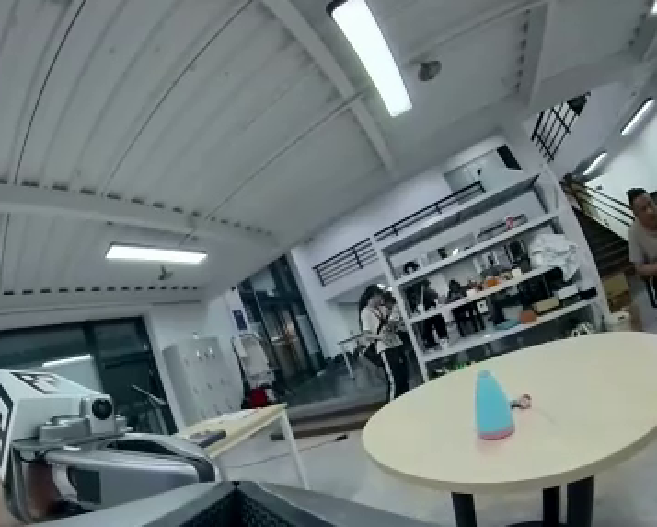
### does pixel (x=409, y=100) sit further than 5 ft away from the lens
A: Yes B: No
A

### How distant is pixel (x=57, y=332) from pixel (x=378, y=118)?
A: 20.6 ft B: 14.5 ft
B

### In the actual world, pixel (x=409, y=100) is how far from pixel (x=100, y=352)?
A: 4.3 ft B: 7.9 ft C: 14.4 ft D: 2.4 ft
C

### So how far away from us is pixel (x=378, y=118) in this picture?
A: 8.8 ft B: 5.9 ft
A

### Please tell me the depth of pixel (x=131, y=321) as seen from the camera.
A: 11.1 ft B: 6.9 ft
A

